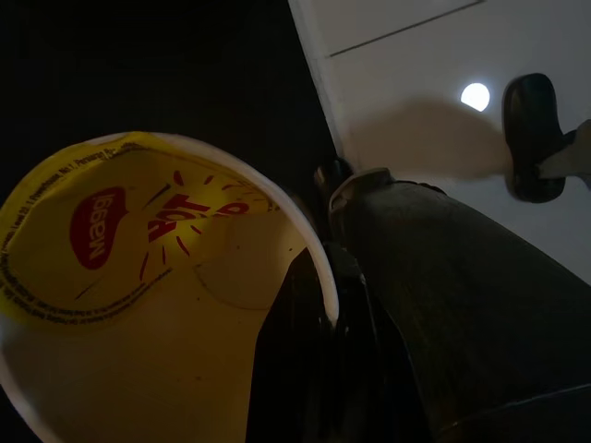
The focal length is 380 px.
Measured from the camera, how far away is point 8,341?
0.275ft

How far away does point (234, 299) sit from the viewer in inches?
5.99

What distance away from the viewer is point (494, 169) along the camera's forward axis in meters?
0.59

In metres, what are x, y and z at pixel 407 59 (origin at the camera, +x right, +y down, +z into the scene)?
(0.162, -0.240, 0.559)

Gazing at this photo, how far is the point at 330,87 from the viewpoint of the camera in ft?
1.87

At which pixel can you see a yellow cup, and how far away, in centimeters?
[138,278], 12.6 centimeters

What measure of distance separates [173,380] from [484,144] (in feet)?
1.95

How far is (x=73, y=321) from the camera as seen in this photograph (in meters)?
0.10

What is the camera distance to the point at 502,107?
572 mm

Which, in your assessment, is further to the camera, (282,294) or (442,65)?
(442,65)

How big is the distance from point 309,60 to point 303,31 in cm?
4.1

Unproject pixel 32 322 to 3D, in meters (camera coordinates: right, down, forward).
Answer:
(-0.064, 0.024, 0.089)

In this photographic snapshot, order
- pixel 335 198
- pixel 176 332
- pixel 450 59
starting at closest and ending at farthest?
1. pixel 176 332
2. pixel 335 198
3. pixel 450 59

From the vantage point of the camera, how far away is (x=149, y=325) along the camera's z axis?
0.419 ft

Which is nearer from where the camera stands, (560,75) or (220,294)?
(220,294)

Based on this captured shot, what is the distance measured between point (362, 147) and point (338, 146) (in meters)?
0.04

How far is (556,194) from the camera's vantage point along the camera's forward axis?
570 mm
